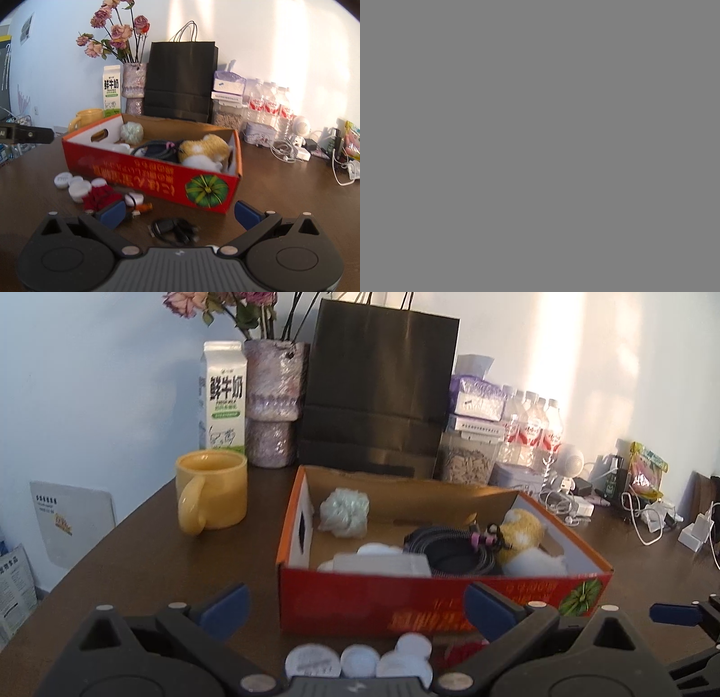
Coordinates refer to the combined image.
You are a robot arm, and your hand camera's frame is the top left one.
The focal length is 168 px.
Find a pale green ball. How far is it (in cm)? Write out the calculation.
Location: (132, 132)
Edge pixels: (131, 145), (132, 121)
Span in the image = sqrt((132 - 131)**2 + (145 - 121)**2) = 24 px
Physical span ~ 6.2 cm
Depth = focal length * physical span / span in the image = 168 * 6.2 / 24 = 43.4 cm
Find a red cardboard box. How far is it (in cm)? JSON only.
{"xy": [139, 173], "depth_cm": 24.3}
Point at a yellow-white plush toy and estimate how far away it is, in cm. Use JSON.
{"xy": [202, 148], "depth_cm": 30.4}
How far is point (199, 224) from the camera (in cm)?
22.2
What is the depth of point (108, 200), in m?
0.206
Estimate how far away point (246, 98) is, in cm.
56.6
